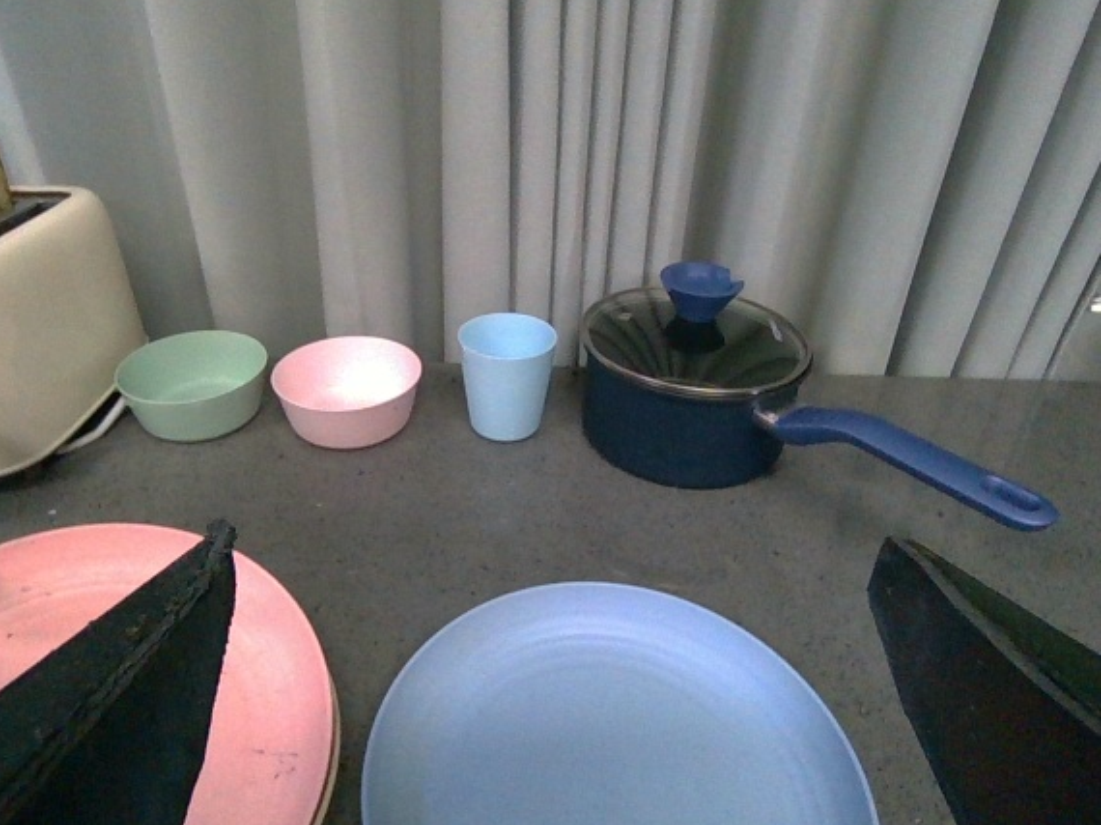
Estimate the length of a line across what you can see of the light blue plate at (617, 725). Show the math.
Actual span ≈ 21.4 cm
Opposite edges: (379, 711), (829, 711)
Apparent span = 829 - 379 = 450 px
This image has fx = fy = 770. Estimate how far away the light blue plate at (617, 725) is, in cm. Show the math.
Distance from the camera = focal length * actual span / apparent span = 770 * 21.4 / 450 = 36.6 cm
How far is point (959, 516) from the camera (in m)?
0.534
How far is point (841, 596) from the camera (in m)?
0.470
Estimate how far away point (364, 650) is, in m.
0.432
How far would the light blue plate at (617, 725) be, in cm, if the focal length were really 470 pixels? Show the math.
Distance from the camera = focal length * actual span / apparent span = 470 * 21.4 / 450 = 22.4 cm
